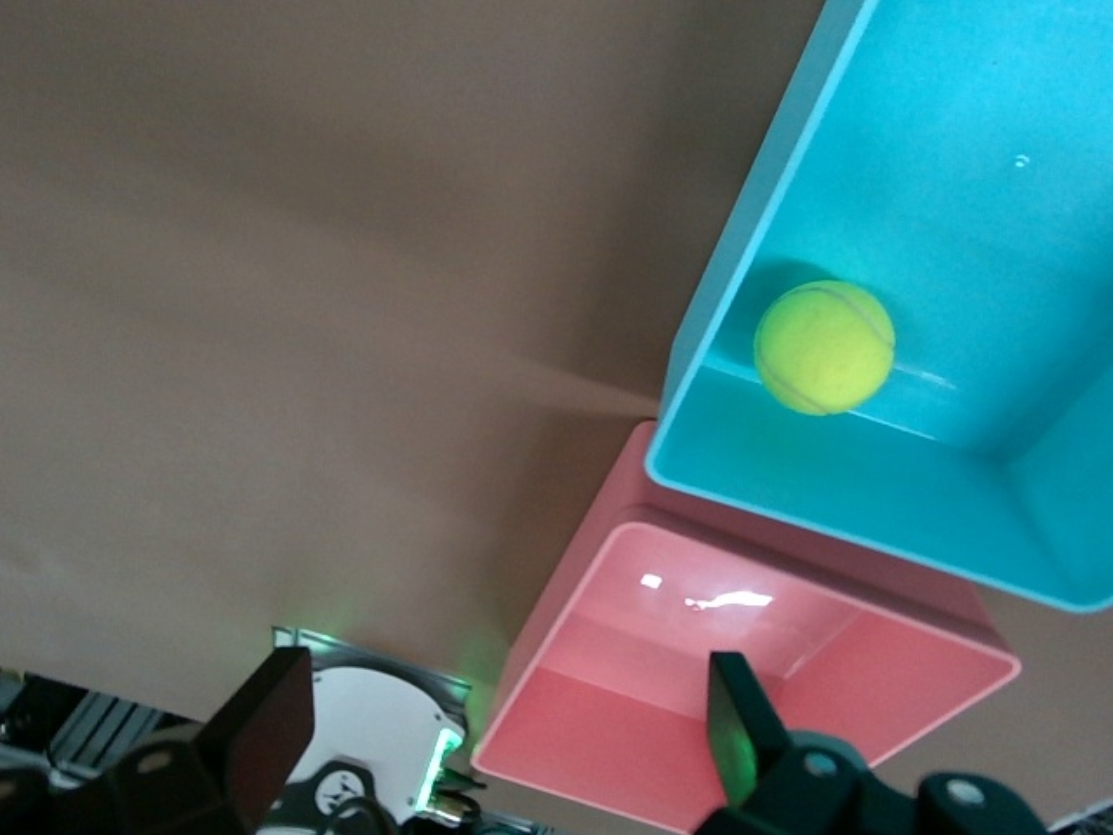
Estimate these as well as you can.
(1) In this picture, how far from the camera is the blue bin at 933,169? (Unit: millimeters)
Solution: 333
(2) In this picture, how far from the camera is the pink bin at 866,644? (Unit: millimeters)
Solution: 496
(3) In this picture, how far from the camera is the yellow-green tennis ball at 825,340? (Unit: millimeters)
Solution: 330
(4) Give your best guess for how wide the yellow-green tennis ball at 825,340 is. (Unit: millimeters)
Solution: 69
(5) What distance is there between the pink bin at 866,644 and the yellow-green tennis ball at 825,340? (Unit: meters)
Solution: 0.281
